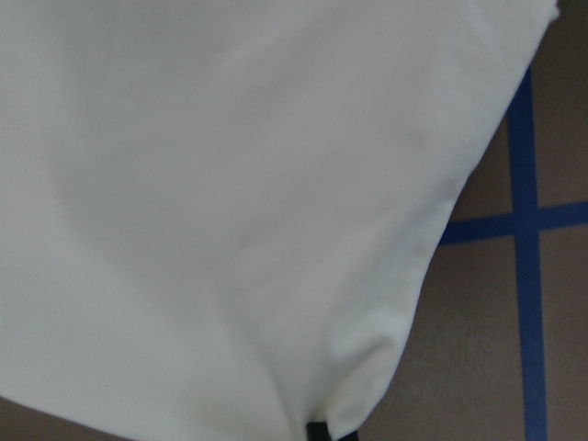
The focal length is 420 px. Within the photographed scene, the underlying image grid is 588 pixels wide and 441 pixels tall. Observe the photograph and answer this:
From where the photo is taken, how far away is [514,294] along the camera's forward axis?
185 mm

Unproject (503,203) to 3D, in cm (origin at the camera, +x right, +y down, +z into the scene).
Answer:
(8.7, -0.7, 17.8)

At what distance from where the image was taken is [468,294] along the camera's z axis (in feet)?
0.612

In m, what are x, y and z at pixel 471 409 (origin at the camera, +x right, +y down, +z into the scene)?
(0.082, 0.089, 0.198)

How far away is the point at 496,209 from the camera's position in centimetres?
17.8

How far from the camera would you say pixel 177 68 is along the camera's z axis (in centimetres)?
17.2

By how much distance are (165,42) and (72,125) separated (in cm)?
5.4

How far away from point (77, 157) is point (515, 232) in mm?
190

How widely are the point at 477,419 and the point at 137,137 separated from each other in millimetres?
200

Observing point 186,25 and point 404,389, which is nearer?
point 186,25

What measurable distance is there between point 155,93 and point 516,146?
149 millimetres

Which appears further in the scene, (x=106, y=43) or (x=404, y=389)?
(x=404, y=389)

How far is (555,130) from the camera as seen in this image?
6.71 inches

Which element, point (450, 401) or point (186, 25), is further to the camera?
point (450, 401)

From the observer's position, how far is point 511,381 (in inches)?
7.64

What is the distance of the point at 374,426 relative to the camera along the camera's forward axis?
20.3 cm

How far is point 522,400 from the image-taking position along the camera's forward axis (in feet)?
0.641

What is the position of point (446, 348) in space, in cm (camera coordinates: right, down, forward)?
(6.8, 5.9, 19.3)

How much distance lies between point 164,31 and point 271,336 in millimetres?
131

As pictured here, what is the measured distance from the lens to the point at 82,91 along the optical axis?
177mm
